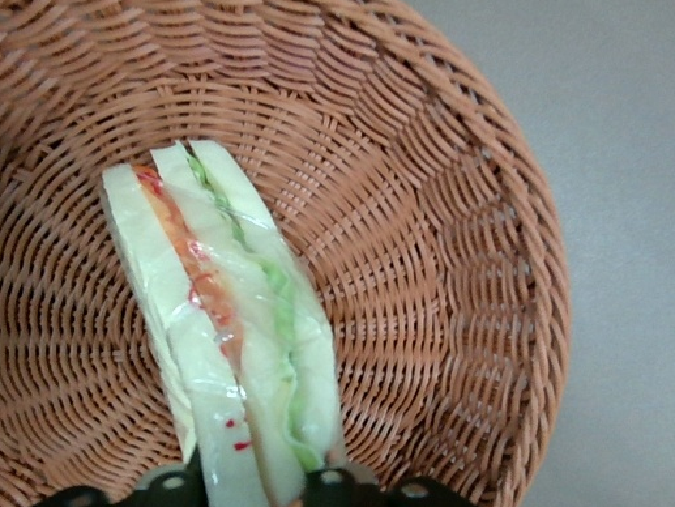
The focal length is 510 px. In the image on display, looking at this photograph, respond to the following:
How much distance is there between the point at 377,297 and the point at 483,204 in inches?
2.45

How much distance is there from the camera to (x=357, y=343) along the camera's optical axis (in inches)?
9.06

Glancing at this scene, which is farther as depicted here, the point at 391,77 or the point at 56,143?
the point at 56,143

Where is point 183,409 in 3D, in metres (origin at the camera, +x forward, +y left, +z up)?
(0.138, 0.043, -0.043)

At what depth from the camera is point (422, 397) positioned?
236 millimetres

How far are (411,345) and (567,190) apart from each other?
0.341ft

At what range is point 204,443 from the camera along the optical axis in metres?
0.125

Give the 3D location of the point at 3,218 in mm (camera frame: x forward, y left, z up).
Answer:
(215, 143, 15)

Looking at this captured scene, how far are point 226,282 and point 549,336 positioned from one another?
12.4 centimetres

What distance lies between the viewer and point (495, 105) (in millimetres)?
181

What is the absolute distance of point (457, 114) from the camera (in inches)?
7.24

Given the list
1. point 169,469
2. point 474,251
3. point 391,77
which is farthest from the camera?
point 474,251

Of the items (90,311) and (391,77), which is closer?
(391,77)

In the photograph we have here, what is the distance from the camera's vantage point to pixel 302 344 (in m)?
0.141

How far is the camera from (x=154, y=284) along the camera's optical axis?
5.67 inches

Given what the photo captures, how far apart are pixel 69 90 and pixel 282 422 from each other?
0.163 metres

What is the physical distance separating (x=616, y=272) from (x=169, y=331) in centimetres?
21.4

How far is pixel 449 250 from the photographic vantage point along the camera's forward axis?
8.83 inches

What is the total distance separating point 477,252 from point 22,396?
0.695 feet

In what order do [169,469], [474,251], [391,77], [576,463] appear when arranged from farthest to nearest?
[576,463] > [474,251] > [391,77] > [169,469]

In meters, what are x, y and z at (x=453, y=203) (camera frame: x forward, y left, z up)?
(0.210, -0.048, 0.021)

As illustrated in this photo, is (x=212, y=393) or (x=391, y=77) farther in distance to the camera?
(x=391, y=77)

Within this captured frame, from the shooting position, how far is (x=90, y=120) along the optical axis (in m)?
0.210
